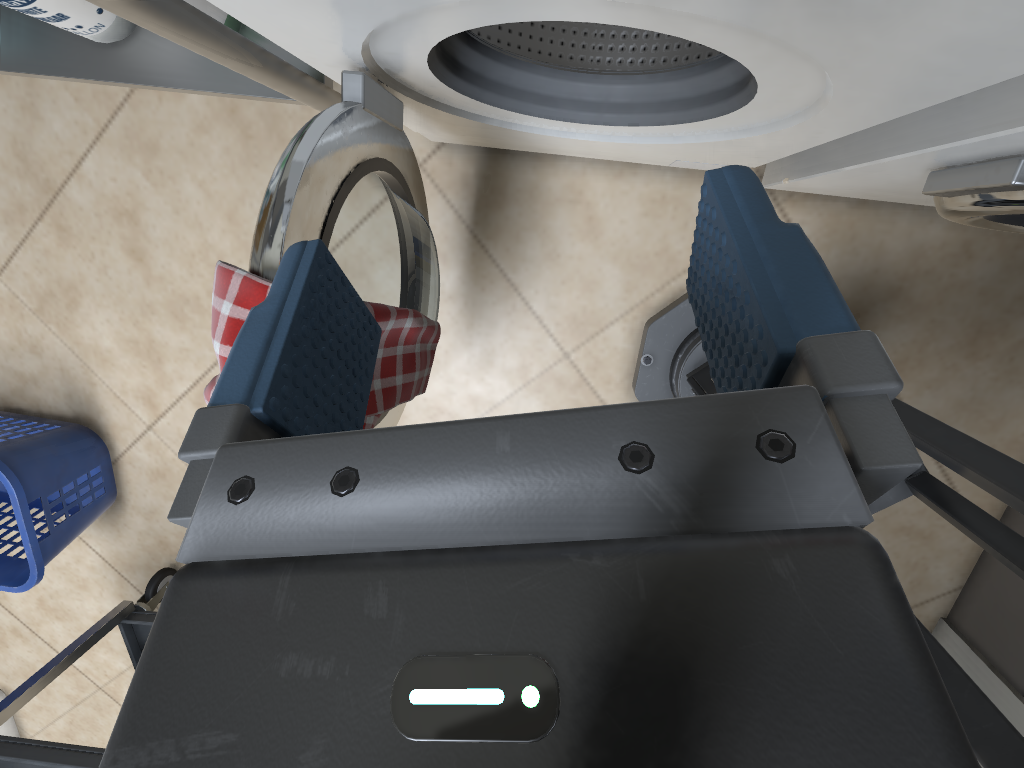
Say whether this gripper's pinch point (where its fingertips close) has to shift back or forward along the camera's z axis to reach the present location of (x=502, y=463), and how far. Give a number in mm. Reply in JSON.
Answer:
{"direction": "back", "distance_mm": 61}

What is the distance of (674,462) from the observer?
0.06 meters

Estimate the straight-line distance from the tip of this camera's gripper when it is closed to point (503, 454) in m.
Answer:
0.07

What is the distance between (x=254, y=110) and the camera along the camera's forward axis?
964mm

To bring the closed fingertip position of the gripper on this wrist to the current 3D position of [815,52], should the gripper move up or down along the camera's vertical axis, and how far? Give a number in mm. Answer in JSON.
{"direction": "up", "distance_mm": 198}

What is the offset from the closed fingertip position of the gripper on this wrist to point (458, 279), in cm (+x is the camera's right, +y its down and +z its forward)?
(-12.0, -19.9, 89.6)

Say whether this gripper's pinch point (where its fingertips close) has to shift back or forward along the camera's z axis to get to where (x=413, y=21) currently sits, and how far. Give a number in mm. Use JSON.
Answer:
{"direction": "forward", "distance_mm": 244}

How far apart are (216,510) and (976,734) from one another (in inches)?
15.68

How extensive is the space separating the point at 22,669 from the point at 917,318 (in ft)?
9.61

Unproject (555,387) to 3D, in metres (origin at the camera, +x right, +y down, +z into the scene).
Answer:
(0.102, 0.008, 1.074)

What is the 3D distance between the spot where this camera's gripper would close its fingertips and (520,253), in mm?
897

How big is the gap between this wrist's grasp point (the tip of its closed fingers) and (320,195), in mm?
373

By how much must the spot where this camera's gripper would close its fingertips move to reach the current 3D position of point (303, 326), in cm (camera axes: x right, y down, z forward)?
(-4.9, 2.0, -2.0)

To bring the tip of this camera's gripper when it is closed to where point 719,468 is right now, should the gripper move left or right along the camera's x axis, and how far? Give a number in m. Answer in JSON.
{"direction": "right", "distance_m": 0.026}

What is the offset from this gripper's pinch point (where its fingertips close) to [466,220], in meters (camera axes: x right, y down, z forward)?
(-0.098, -0.316, 0.854)

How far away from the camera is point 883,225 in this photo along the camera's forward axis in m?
0.89

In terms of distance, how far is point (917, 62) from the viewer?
0.32 meters

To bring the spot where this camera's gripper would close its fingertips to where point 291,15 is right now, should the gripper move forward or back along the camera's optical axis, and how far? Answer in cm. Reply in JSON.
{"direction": "forward", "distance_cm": 23.8}

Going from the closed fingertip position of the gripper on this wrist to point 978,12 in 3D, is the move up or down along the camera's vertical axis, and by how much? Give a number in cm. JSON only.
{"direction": "up", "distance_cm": 16.8}

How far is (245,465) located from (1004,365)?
1363 mm
